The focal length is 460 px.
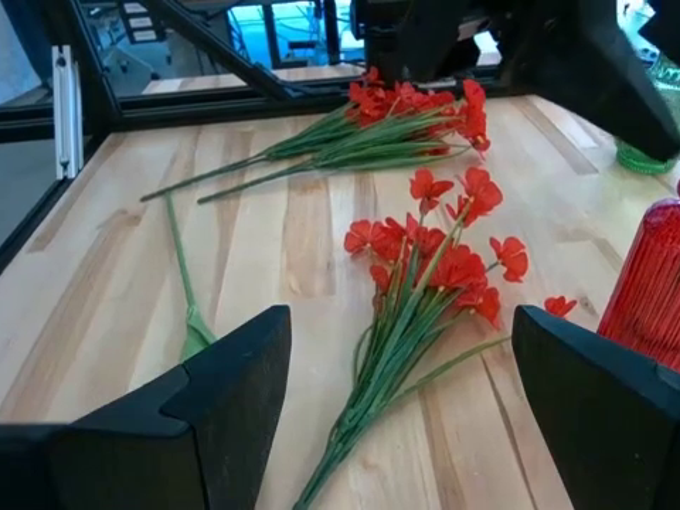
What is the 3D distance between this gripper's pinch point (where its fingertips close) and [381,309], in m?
0.193

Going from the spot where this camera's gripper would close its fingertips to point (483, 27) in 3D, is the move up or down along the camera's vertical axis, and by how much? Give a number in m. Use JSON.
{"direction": "up", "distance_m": 0.109}

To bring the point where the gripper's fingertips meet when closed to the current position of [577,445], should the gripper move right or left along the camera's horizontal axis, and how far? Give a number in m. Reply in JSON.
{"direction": "right", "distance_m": 0.025}

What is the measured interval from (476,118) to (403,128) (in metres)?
0.074

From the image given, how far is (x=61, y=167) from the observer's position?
20.33 inches

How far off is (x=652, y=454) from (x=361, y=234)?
0.300m

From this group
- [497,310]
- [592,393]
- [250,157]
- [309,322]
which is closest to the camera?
[592,393]

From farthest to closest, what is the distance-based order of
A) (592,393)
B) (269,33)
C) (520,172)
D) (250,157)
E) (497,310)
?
(269,33), (250,157), (520,172), (497,310), (592,393)

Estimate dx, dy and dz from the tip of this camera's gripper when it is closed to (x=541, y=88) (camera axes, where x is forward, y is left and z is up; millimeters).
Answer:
(87, -71, 91)

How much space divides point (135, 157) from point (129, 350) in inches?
11.68

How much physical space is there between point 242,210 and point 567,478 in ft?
1.261

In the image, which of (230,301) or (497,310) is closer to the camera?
(497,310)

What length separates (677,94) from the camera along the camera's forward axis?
1.226 feet

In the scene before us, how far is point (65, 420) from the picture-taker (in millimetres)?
281

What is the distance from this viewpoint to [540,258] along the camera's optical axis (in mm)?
346

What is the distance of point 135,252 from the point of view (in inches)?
15.75

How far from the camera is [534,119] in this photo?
0.528 meters

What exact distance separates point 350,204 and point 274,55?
8.605 feet

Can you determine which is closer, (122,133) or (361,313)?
(361,313)

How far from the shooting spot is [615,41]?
163 mm

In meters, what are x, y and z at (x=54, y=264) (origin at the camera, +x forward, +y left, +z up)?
(0.399, 0.238, -0.008)

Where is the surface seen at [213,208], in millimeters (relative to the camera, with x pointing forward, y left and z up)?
(442, 118, 44)

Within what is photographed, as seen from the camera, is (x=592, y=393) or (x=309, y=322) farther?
(x=309, y=322)

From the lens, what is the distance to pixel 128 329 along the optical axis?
0.332 meters

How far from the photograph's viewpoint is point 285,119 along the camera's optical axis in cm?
58.3

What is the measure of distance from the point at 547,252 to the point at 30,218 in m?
0.468

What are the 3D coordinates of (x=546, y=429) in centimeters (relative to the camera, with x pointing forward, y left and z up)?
(9.0, -4.2, -3.5)
